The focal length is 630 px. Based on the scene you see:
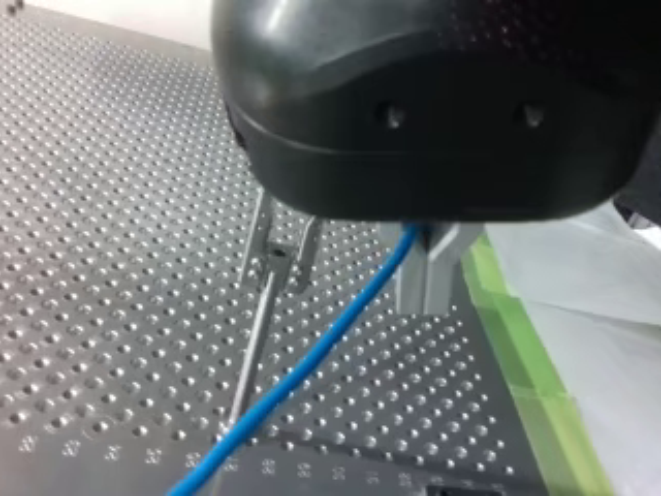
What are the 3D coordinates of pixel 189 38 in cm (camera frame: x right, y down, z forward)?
(-19.3, -28.7, 89.1)

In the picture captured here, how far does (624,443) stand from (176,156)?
1.500ft

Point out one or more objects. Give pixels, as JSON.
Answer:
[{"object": "blue cable", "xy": [312, 358]}]

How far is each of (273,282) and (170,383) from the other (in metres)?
0.118

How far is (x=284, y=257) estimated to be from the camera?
0.970 ft

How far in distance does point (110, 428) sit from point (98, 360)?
0.054 meters

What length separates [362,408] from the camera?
1.302ft

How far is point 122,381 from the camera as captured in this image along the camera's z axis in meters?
0.369

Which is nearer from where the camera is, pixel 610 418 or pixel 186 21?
pixel 610 418

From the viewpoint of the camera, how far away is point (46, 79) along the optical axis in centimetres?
67.3

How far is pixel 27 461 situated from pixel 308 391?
15.7 centimetres

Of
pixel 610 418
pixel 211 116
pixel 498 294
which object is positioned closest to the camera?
pixel 610 418

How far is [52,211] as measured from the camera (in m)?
0.488

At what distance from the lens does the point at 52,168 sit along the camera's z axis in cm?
53.7

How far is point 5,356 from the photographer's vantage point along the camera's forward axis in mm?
366

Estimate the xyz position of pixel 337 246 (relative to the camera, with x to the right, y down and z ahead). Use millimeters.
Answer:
(6, -1, 551)

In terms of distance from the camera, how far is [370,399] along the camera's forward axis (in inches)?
15.94

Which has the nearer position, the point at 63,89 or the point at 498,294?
the point at 498,294
